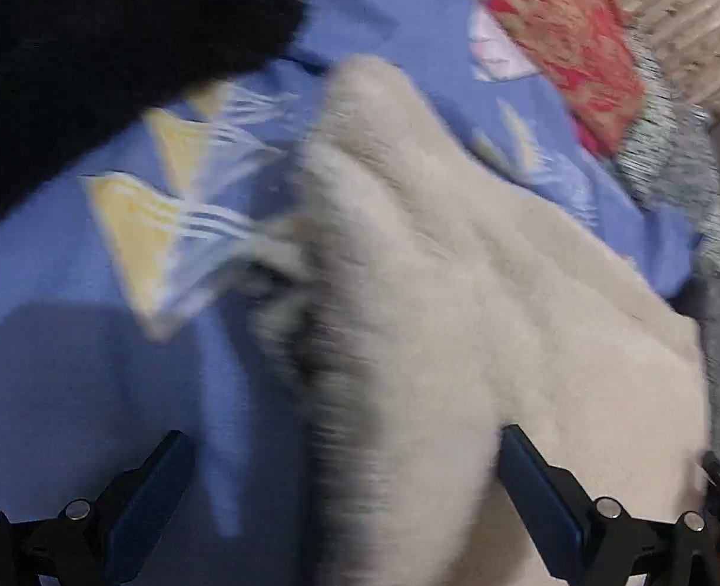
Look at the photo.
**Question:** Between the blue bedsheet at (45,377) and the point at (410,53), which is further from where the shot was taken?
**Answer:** The point at (410,53).

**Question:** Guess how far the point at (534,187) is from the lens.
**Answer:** 25.1 centimeters.

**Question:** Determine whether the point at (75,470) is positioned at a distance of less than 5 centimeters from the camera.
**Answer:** No.

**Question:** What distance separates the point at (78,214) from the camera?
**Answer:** 11.5 centimeters.

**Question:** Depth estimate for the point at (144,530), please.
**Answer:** 6.4 centimeters.

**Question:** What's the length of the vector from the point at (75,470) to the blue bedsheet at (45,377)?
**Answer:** 3.5 centimeters.

